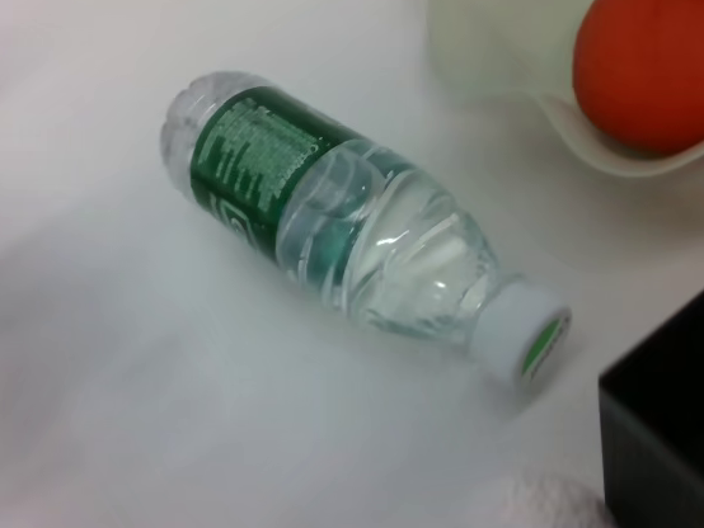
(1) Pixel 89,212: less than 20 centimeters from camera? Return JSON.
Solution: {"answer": false}
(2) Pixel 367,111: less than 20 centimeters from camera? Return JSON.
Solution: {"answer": false}
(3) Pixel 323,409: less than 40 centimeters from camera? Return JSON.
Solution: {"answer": true}
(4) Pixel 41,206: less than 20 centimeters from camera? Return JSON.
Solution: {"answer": false}
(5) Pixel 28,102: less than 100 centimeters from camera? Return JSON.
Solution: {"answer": true}
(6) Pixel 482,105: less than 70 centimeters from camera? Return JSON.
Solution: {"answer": true}
